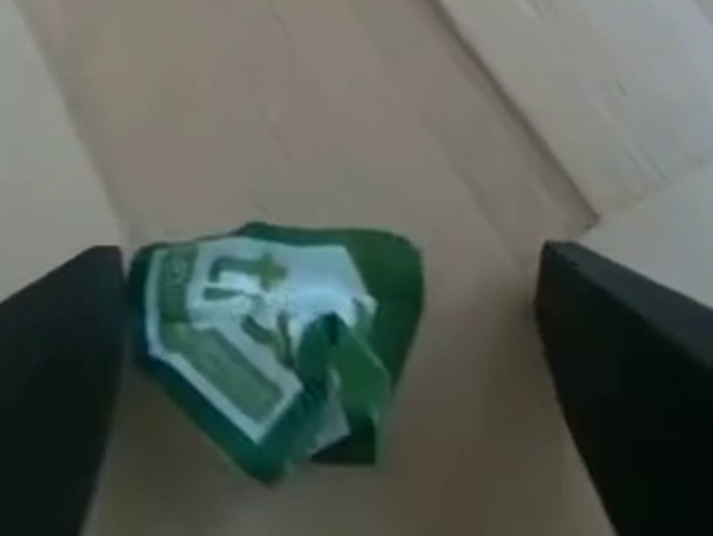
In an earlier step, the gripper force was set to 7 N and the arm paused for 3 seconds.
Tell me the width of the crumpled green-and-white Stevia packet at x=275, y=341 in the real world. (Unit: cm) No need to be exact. about 3 cm
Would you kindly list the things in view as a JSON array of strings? ["crumpled green-and-white wrapper", "pale wooden surface", "two dark gripper fingers"]
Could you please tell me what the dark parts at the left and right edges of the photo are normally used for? Gripping and picking up objects
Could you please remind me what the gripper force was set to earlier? The gripper force was set to 7 N.
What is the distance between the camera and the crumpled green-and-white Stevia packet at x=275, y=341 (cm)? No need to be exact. about 9 cm
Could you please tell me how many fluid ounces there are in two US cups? There are 16 US fluid ounces in two US cups.
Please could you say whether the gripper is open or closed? It is open
